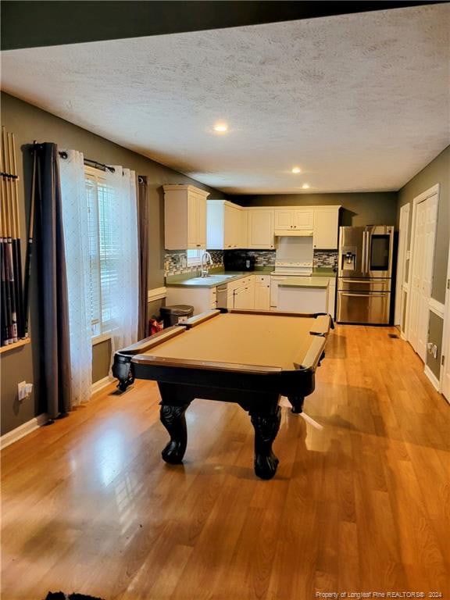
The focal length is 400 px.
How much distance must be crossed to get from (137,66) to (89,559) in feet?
8.16

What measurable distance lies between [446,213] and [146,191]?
3.05m

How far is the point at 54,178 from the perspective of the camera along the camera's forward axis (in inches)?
115

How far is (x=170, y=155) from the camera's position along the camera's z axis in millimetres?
4465

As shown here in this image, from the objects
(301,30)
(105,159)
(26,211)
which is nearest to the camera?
(301,30)

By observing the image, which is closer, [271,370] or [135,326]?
[271,370]

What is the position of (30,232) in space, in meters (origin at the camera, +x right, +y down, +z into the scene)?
(-1.39, -0.48, 2.85)

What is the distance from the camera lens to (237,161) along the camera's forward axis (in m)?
4.75

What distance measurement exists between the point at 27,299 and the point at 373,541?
2.59m

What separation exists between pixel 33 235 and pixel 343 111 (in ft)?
7.97

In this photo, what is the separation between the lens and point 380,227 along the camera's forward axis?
6.84m

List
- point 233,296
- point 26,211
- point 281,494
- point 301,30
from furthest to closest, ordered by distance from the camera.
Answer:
point 233,296, point 26,211, point 281,494, point 301,30

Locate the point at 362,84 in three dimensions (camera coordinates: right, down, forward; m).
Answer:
(0.83, -1.30, 2.41)

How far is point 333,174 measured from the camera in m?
5.57

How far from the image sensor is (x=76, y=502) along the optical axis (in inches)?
85.2

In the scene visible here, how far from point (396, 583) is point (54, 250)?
2.83 m

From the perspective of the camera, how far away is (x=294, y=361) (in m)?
2.29

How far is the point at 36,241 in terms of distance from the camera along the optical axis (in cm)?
294

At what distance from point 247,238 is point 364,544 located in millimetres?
6527

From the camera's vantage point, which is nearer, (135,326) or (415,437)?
(415,437)

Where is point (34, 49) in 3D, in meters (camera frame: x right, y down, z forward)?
(-0.96, -1.27, 2.01)

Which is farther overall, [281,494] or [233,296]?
[233,296]

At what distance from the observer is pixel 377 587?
5.40 ft
